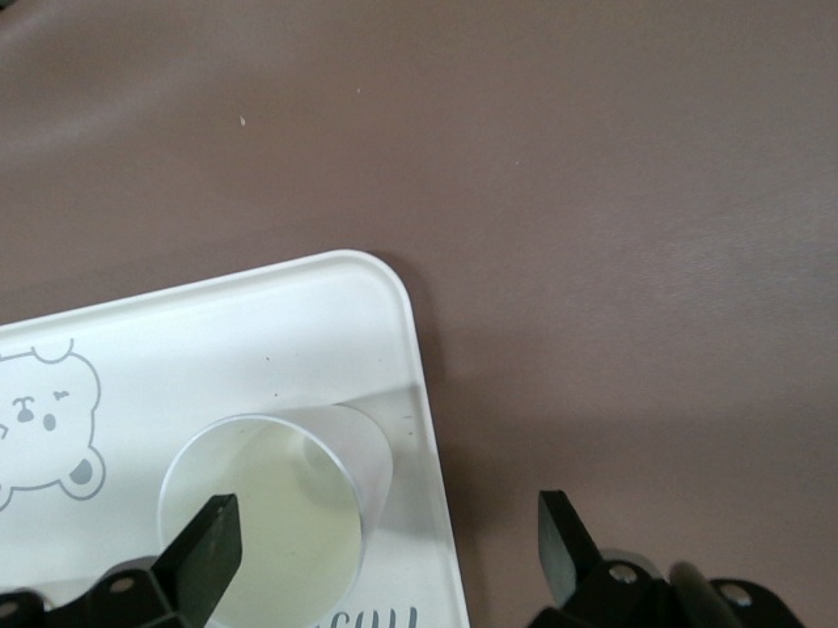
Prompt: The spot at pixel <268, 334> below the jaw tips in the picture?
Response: no

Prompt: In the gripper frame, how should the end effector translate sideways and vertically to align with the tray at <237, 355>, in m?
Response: 0.085 m left, 0.027 m up

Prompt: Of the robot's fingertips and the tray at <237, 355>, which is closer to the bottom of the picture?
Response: the robot's fingertips

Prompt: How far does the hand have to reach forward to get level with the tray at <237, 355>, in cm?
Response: approx. 10.6 cm

